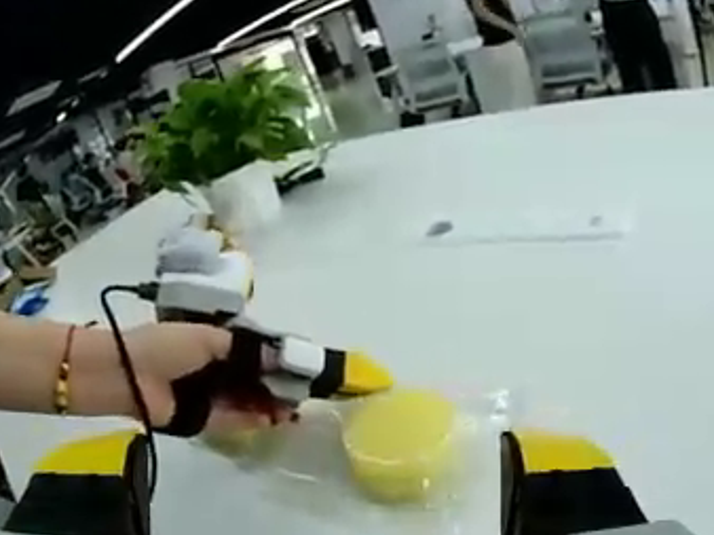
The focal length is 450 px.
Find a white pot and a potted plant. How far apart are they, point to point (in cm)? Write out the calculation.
White pot: at (243, 197), depth ≈ 85.9 cm
Potted plant: at (216, 142), depth ≈ 80.1 cm
Difference across the image ≈ 10.8 cm
Depth difference = 85.9 - 80.1 = 5.8 cm
Total distance = √(difference across the image² + depth difference²) = √(10.8² + 5.8²) = 12.3 cm
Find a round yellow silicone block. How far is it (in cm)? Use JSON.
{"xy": [398, 434], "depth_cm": 26.5}
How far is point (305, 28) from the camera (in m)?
5.05
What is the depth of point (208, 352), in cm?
27.8
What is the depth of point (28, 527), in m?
0.06
